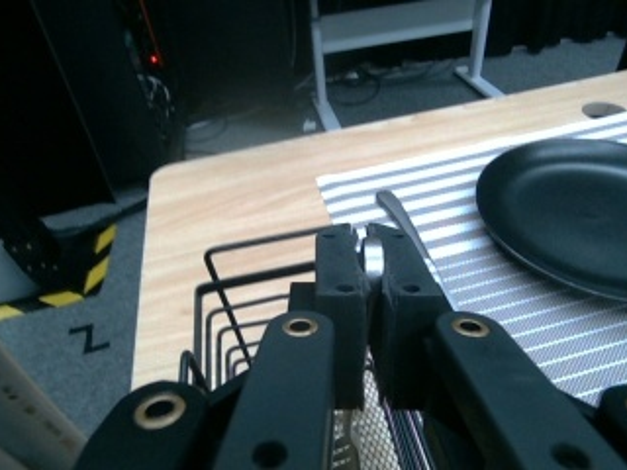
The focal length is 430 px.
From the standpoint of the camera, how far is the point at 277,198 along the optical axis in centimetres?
44.7

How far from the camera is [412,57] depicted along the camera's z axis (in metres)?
2.155

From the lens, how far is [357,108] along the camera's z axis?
6.192 feet

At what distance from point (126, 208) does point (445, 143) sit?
4.116 feet

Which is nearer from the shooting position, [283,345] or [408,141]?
[283,345]

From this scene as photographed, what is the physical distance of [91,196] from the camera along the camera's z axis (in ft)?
4.344

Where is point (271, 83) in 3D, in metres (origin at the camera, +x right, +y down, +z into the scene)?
(-0.164, -0.593, 1.666)

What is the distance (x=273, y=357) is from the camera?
6.4 cm

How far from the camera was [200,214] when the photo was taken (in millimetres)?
440

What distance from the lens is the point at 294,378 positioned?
5.9cm

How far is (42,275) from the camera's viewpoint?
4.234 feet

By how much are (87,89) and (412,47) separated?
5.041 ft

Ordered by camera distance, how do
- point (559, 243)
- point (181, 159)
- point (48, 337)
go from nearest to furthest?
1. point (559, 243)
2. point (48, 337)
3. point (181, 159)

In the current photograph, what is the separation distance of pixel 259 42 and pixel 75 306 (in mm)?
1092

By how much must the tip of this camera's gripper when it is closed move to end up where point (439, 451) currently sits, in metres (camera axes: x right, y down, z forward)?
(0.010, 0.028, -0.043)

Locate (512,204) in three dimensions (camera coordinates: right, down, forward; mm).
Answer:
(182, -28, 385)

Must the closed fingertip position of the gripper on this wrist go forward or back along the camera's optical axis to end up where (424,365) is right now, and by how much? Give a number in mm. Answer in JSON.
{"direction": "back", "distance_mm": 33}

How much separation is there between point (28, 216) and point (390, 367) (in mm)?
1406

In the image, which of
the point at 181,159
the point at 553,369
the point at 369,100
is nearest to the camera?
the point at 553,369

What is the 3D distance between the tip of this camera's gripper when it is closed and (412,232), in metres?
0.283

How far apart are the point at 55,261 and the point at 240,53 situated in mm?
992

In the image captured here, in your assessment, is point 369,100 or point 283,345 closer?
point 283,345

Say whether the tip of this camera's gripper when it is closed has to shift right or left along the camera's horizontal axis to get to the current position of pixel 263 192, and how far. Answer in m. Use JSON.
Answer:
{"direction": "left", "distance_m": 0.064}

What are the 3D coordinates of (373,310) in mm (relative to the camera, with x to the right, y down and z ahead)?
(13, 16, 92)

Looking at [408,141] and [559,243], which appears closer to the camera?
[559,243]

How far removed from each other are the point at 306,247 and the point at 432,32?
5.792ft

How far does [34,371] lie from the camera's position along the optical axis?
1.049 m
